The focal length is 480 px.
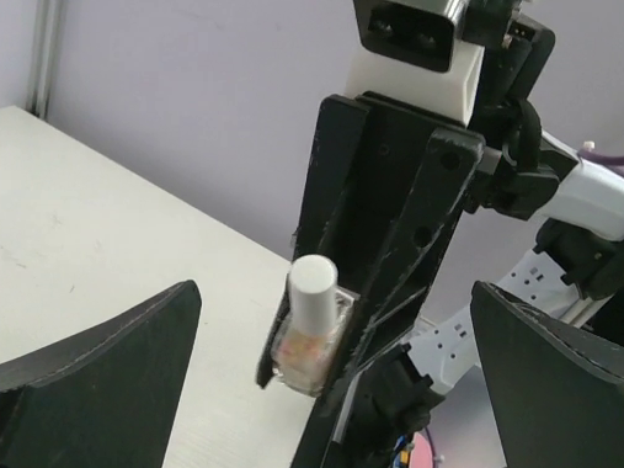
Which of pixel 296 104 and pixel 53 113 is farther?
pixel 53 113

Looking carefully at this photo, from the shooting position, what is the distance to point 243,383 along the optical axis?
2.023ft

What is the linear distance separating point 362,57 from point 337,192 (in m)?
0.062

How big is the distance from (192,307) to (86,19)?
85.0 centimetres

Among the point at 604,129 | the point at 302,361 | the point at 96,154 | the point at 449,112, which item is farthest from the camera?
the point at 96,154

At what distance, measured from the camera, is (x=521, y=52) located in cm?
24.2

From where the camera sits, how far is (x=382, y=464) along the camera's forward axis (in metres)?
0.580

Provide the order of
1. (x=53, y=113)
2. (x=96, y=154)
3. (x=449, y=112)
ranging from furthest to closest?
(x=53, y=113) → (x=96, y=154) → (x=449, y=112)

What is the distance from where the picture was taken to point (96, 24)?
82.5cm

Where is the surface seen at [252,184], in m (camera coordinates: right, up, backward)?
(-0.104, 0.089, -0.871)

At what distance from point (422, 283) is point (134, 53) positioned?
0.775 m

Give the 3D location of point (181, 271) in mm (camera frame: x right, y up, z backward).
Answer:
(-192, -56, -726)

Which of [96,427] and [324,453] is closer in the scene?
[96,427]

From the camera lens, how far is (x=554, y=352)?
8.9 centimetres

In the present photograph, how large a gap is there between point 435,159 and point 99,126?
2.818 ft

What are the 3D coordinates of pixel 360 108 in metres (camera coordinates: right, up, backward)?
(0.020, 0.052, -0.202)

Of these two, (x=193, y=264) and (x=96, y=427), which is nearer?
(x=96, y=427)

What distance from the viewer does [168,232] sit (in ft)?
2.572

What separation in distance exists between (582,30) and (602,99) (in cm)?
9.9

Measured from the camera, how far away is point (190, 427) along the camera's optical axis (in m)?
0.543

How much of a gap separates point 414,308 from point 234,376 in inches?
17.45

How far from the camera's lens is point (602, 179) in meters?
0.397

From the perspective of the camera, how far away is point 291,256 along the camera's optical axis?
0.913 meters
